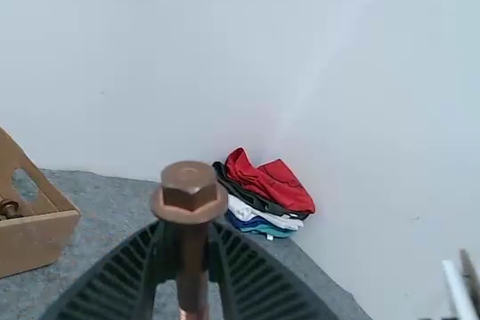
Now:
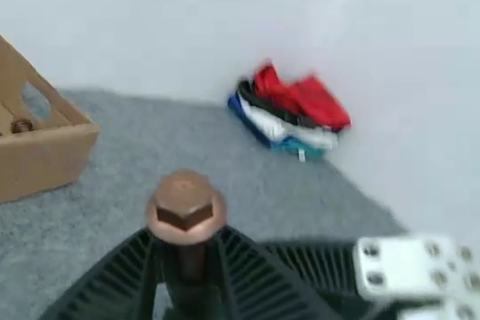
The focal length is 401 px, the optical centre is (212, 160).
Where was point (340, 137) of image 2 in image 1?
[305, 222]
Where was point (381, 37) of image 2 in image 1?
[339, 134]
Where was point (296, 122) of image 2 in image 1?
[265, 207]
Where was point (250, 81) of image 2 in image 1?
[223, 166]
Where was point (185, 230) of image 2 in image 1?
moved
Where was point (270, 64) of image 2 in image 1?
[241, 149]
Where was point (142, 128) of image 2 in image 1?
[119, 209]
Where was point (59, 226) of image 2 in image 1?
[35, 306]
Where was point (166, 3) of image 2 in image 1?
[149, 98]
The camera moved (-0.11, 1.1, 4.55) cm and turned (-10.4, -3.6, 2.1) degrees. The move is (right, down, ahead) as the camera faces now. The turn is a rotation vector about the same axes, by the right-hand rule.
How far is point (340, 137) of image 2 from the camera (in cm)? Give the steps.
In image 1: (305, 222)
Lens distortion: small
Corrected for the turn = (305, 222) rotated by (10.4, 3.6, -2.1) degrees = (332, 145)
Parallax in x = 332 - 340 = -8 px, too small to triangulate
Depth by eye ≈ 74.2 cm
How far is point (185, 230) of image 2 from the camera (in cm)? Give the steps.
In image 1: it moved, so can't triangulate
Depth by eye ≈ 10.7 cm
